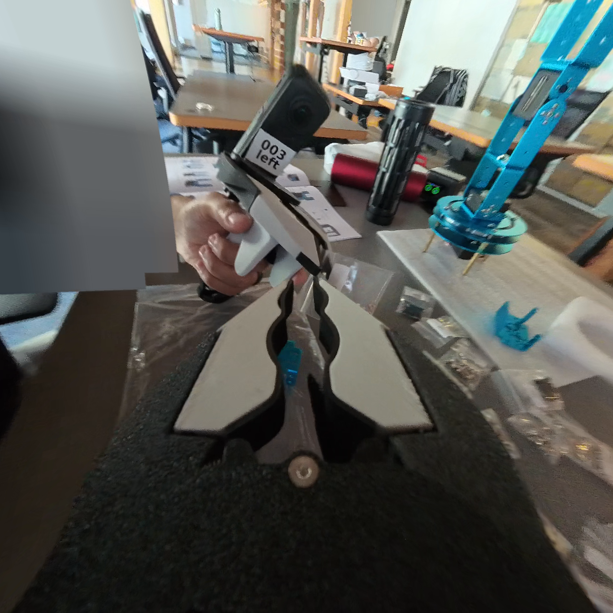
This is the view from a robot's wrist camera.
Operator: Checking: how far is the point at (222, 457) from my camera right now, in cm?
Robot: 6.0 centimetres
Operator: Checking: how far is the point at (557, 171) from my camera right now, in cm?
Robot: 328.2 centimetres
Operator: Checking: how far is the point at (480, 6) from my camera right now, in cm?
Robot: 393.6 centimetres
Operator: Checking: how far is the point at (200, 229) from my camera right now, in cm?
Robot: 23.7 centimetres
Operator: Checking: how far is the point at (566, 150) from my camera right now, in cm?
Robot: 134.4 centimetres
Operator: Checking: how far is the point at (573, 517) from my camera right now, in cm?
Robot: 18.4 centimetres
